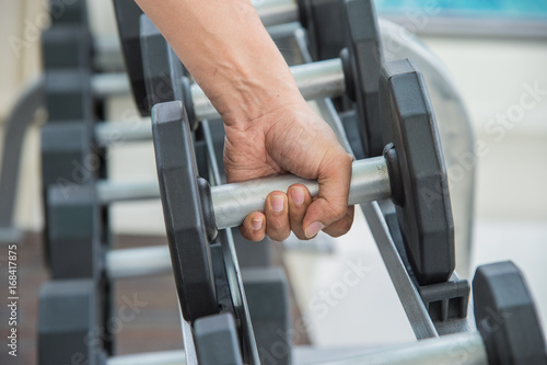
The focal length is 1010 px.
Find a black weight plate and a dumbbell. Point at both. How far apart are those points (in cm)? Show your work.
Black weight plate: pixel (417, 172), depth ~ 75.3 cm
Dumbbell: pixel (369, 183), depth ~ 81.6 cm
Difference across the image ~ 3.1 cm
Depth difference = 81.6 - 75.3 = 6.3 cm
Straight-line distance = sqrt(difference across the image**2 + depth difference**2) = sqrt(3.1**2 + 6.3**2) = 7.0 cm
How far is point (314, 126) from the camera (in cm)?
86.4
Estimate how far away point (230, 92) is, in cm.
86.2
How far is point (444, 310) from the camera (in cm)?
78.5
